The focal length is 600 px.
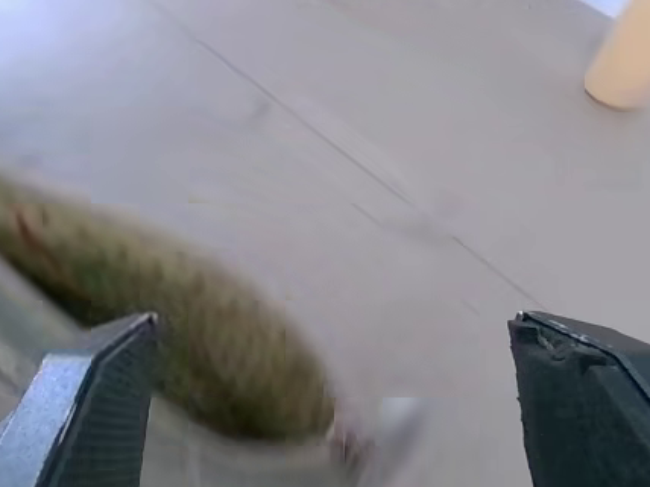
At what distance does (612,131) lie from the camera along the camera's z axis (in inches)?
20.53

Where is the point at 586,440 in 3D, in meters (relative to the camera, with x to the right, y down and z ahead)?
(0.033, 0.025, 0.076)

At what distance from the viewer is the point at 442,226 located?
40.1 centimetres

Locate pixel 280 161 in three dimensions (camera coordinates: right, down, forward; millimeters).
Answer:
(-31, -56, 415)

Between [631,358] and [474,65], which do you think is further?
[474,65]

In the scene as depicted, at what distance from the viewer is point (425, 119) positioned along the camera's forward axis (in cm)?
48.0

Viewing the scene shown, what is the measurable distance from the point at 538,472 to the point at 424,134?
396mm

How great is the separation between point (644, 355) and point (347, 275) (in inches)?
11.11

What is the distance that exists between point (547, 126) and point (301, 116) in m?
0.206

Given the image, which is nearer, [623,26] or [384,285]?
[384,285]

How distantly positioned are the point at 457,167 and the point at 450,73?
0.127 metres

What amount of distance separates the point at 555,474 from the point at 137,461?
6.1cm

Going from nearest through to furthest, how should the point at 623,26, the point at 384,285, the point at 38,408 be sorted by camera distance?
1. the point at 38,408
2. the point at 384,285
3. the point at 623,26

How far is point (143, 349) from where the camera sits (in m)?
0.093

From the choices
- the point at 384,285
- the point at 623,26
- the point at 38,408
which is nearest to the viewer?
the point at 38,408

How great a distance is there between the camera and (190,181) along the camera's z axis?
38.5 cm

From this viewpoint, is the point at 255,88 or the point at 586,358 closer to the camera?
the point at 586,358

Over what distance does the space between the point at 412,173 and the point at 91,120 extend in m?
0.226

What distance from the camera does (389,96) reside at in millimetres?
492

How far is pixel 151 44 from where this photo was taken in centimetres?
48.1

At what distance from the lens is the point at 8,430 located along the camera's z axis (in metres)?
0.063

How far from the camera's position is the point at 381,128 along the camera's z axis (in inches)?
18.17

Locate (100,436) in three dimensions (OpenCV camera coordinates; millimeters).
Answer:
(-28, 24, 70)
